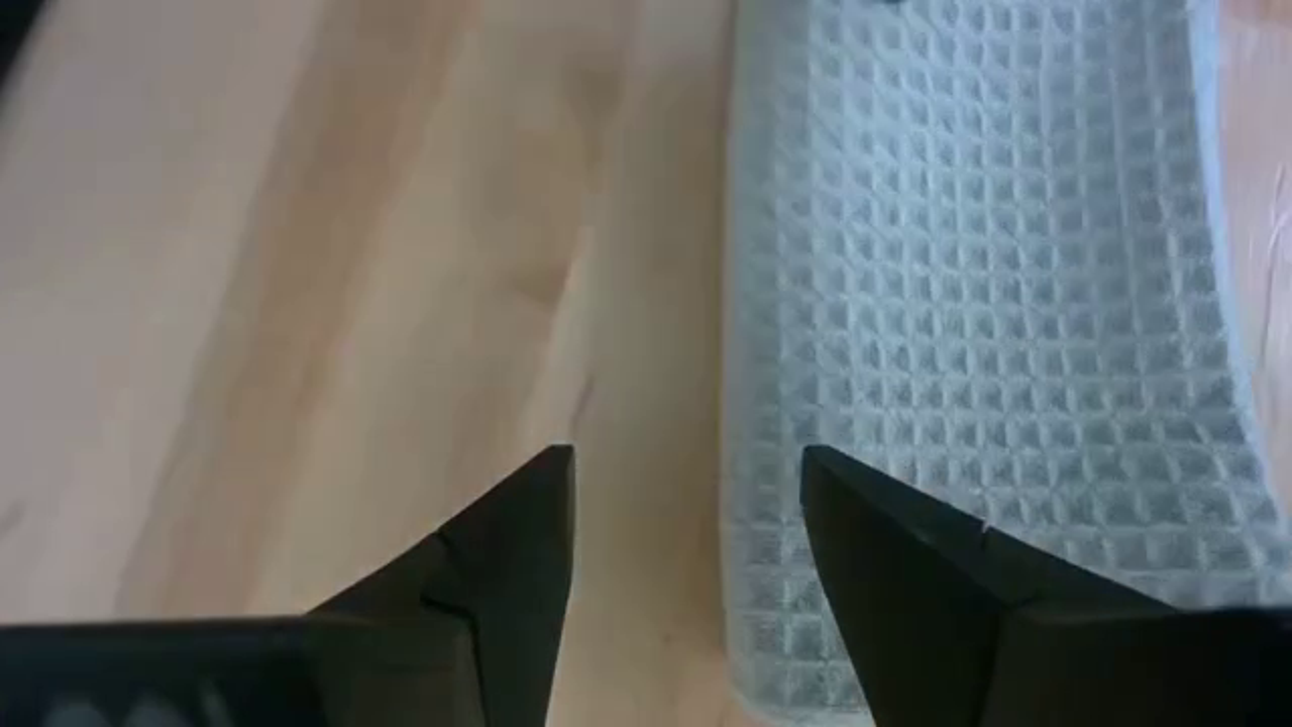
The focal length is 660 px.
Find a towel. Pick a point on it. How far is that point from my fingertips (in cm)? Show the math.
Where the fingertips would meet: at (706, 473), depth ≈ 10.9 cm
Towel: at (970, 303), depth ≈ 14.6 cm
Forward = object depth - fingertip depth = 14.6 - 10.9 = 3.7 cm
Right of the fingertips ≈ 6.3 cm
Down from the fingertips ≈ -3.1 cm
Total distance = sqrt(forward^2 + right^2 + down^2) = sqrt(3.7^2 + 6.3^2 + (-3.1)^2) = 7.9 cm
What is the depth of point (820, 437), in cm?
13.3
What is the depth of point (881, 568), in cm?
8.1
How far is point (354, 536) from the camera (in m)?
0.14
